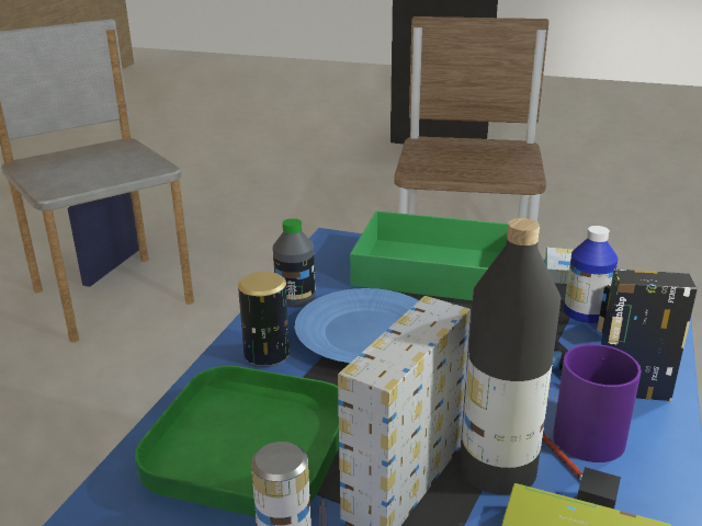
> For this photo, is the box at (402, 413) or the bottle at (295, 263) closer to the camera?
The box.
> Please report the distance between the lens and the surface at (303, 393).
100.5 cm.
> Find out if the surface at (432, 87) is farther than 100 cm from the camera
yes
> How far away from the viewer does the surface at (502, 487) sit?
Roughly 83.8 cm.
> Check whether the distance from the camera to the surface at (403, 447) is below 180 cm.
yes
> Distance of the surface at (442, 362) from the lens?
Depth: 79.1 cm.
> Give me the depth of the surface at (7, 416).
It's roughly 197.2 cm from the lens.
